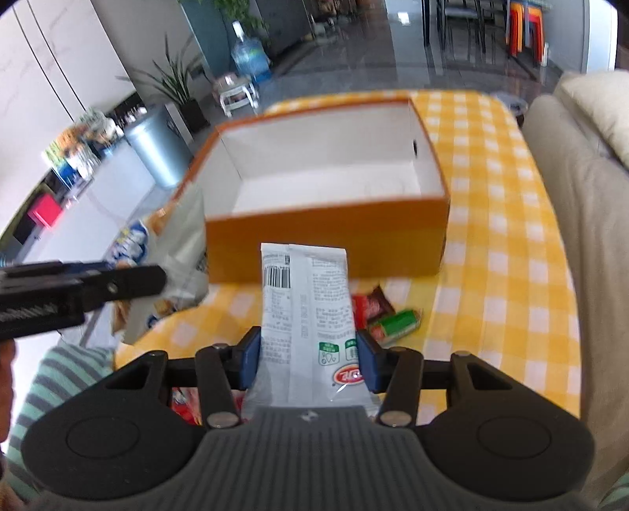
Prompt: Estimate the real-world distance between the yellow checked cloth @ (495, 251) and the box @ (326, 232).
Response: 208 millimeters

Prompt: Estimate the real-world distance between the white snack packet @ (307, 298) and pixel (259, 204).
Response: 326 millimeters

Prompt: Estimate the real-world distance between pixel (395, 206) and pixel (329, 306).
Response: 127 millimeters

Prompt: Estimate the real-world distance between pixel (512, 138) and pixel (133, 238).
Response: 585 millimeters

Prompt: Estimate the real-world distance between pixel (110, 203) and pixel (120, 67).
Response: 904 millimeters

